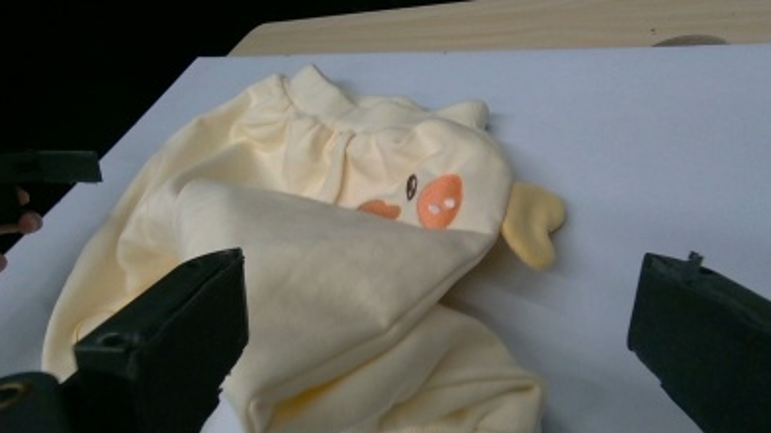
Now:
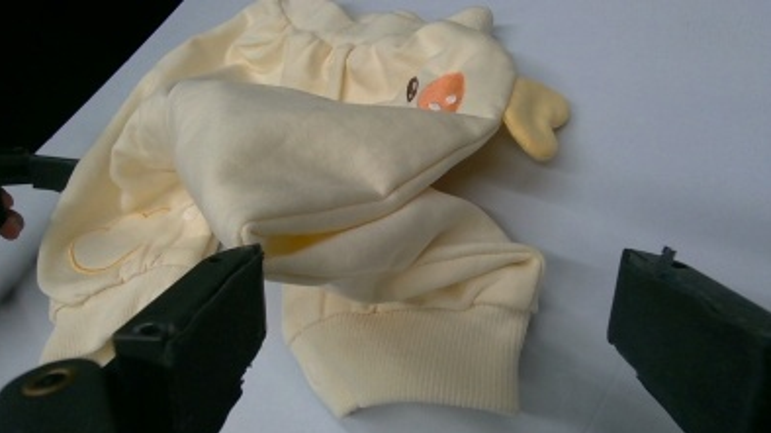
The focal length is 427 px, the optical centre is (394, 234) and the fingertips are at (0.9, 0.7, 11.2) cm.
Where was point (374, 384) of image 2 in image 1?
out of view
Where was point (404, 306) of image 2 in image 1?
[407, 430]
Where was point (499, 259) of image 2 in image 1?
[501, 386]
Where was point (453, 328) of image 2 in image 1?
out of view
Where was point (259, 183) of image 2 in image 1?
[265, 335]
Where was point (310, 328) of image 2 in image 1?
out of view
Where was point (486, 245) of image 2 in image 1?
[488, 371]
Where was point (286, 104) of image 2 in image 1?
[290, 229]
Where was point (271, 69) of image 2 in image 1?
[274, 148]
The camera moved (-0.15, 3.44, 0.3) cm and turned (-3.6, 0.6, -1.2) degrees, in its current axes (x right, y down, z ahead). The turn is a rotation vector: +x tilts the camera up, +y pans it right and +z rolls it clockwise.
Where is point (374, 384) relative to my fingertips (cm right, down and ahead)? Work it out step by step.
Match in image 1: out of view, so can't triangulate
Depth by eye ≈ 14.7 cm
Right of the camera = (x − centre x) × depth ÷ focal length = (374 − 394) × 14.7 ÷ 427 = -0.7 cm
Down from the camera = (y − centre y) × depth ÷ focal length = (384 − 234) × 14.7 ÷ 427 = 5.2 cm
From the fingertips = (right, down, depth) − fingertips = (-0.7, 5.2, 14.7) − (0.9, 0.7, 11.2) = (-1.6, 4.5, 3.5) cm
Between the fingers? no
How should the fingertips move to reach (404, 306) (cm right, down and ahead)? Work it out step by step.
Match in image 1: (407, 430)
Lens distortion: small
Without the rotation = (407, 430) rotated by (3.6, -0.6, 1.2) degrees = (399, 399)
Disparity in y = 399 − 306 = 93 px
Pixels from centre = 399 − 234 = 165 px
Depth = (focal length × move down − pixels from centre × move ahead) ÷ disparity = (427 × 3.44 − 165 × 0.3) ÷ 93 = (1468.88 − 49.5) ÷ 93 = 1419.38 ÷ 93 = 15.3 cm
Right of the camera = (x − centre x) × depth ÷ focal length = (404 − 394) × 15.3 ÷ 427 = 0.4 cm
Down from the camera = (y − centre y) × depth ÷ focal length = (306 − 234) × 15.3 ÷ 427 = 2.6 cm
From the fingertips = (right, down, depth) − fingertips = (0.4, 2.6, 15.3) − (0.9, 0.7, 11.2) = (-0.5, 1.9, 4.1) cm
Between the fingers? no
